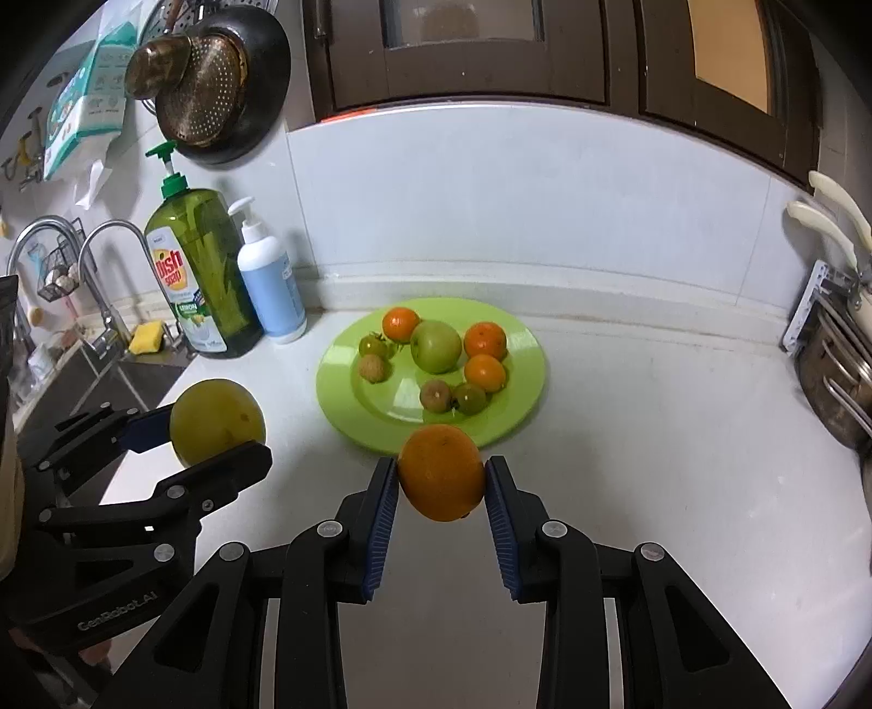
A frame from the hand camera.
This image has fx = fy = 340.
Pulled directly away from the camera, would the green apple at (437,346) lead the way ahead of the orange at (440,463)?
Yes

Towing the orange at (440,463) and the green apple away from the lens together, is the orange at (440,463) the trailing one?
Yes

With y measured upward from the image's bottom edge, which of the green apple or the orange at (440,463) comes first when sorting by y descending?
The green apple

